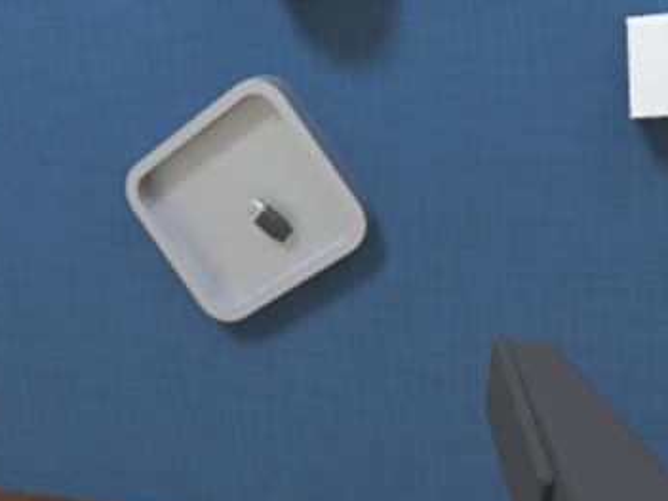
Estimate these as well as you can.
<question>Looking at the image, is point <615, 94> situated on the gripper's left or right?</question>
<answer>right</answer>
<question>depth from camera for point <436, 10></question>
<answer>393 millimetres</answer>
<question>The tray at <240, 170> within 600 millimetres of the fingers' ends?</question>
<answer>yes</answer>
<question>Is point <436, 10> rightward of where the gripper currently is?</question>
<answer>yes</answer>
